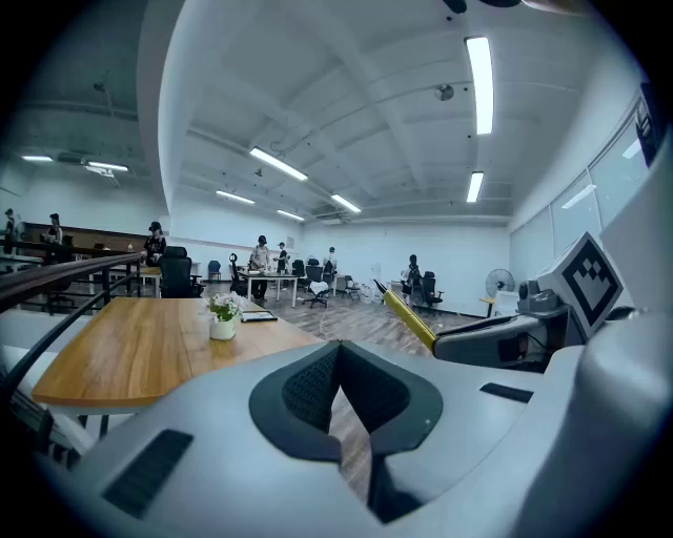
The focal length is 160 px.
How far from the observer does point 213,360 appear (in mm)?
391

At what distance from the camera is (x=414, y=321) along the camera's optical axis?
0.514 feet

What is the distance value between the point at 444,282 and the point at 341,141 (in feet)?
15.311

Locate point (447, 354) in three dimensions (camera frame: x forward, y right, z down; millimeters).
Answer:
(120, 104, 84)

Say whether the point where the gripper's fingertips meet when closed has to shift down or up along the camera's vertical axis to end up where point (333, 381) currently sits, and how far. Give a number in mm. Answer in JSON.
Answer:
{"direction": "down", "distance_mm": 22}

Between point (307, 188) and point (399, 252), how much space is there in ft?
11.830

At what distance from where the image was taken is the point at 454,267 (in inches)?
159.70

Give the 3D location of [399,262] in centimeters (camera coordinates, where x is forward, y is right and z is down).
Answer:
(505.0, 206.8, -11.0)

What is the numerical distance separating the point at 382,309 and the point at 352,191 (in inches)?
154.28

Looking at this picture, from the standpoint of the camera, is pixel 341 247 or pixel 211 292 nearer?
pixel 211 292

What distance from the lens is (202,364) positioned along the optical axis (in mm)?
357

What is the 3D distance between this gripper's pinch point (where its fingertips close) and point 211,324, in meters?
0.673

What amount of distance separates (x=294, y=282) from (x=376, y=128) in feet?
12.766

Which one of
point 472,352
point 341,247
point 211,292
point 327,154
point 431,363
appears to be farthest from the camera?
point 341,247

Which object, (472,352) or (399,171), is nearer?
(472,352)

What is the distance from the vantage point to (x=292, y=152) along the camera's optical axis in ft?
11.022

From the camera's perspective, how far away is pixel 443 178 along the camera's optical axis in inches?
144.41

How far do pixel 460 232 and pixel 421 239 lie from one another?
1232mm

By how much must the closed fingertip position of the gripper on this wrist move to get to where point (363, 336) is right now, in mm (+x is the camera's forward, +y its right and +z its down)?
(2397, 439, 1145)

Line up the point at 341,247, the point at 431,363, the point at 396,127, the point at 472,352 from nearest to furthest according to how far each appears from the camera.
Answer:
the point at 431,363, the point at 472,352, the point at 396,127, the point at 341,247

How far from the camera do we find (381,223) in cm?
561.5

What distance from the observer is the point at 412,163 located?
10.841ft

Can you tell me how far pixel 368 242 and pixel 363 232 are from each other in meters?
0.460

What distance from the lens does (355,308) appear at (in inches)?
167.57

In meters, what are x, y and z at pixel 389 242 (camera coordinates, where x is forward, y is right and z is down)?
(5.323, 1.840, -0.812)

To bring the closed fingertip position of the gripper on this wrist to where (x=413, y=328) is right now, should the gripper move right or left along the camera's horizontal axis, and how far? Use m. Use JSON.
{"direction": "right", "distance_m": 0.076}

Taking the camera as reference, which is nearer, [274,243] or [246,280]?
[246,280]
